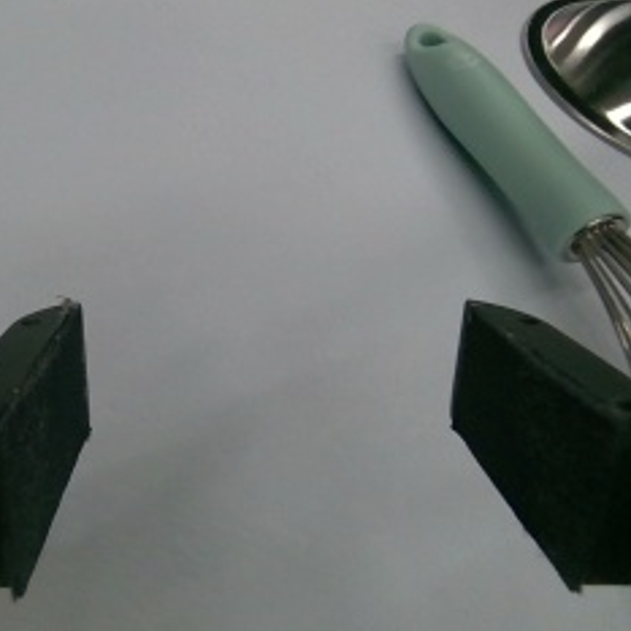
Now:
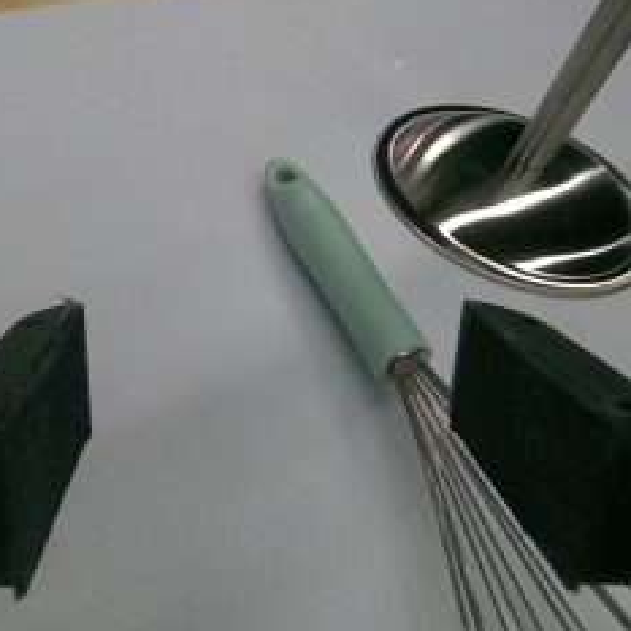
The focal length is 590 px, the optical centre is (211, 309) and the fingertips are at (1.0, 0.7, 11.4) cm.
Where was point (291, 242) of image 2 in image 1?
[436, 111]
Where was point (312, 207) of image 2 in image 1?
[468, 67]
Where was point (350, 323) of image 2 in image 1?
[520, 193]
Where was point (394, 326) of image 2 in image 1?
[580, 191]
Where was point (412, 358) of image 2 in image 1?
[606, 228]
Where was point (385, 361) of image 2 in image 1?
[570, 233]
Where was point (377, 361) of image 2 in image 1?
[558, 234]
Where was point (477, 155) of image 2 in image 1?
out of view
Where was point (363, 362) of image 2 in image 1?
[531, 242]
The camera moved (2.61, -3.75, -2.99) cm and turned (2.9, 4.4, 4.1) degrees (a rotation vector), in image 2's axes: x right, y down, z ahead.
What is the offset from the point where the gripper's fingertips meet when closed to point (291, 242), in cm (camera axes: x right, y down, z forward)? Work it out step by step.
Same point in image 1: (436, 111)
Lens distortion: small
With the camera's turn undone = (436, 111) rotated by (-2.9, -4.4, -4.1) degrees = (369, 135)
Parallax in y = 135 - 242 = -107 px
Pixels from centre = 135 - 309 = -174 px
Depth = (focal length * move down - pixels from centre * move ahead) / parallax = (590 * (-3.75) - (-174) * (-2.99)) / (-107) = (-2212.5 - 520.26) / (-107) = -2732.76 / (-107) = 25.5 cm
Right of the camera = (x - centre x) * depth / focal length = (291 - 211) * 25.5 / 590 = 3.5 cm
Down from the camera = (y - centre y) * depth / focal length = (242 - 309) * 25.5 / 590 = -2.9 cm
Offset = (right, down, depth) - fingertips = (3.5, -2.9, 25.5) - (1.0, 0.7, 11.4) = (2.5, -3.6, 14.1) cm
If I closed now, would that point be between the fingertips? no
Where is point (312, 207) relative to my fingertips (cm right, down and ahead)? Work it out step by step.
Same point in image 1: (468, 67)
Lens distortion: small
With the camera's turn undone = (468, 67) rotated by (-2.9, -4.4, -4.1) degrees = (396, 92)
Parallax in y = 92 - 207 = -115 px
Pixels from centre = 92 - 309 = -217 px
Depth = (focal length * move down - pixels from centre * move ahead) / parallax = (590 * (-3.75) - (-217) * (-2.99)) / (-115) = (-2212.5 - 648.83) / (-115) = -2861.33 / (-115) = 24.9 cm
Right of the camera = (x - centre x) * depth / focal length = (312 - 211) * 24.9 / 590 = 4.3 cm
Down from the camera = (y - centre y) * depth / focal length = (207 - 309) * 24.9 / 590 = -4.3 cm
Offset = (right, down, depth) - fingertips = (4.3, -4.3, 24.9) - (1.0, 0.7, 11.4) = (3.3, -5.0, 13.5) cm
If I closed now, would that point be between the fingertips? no
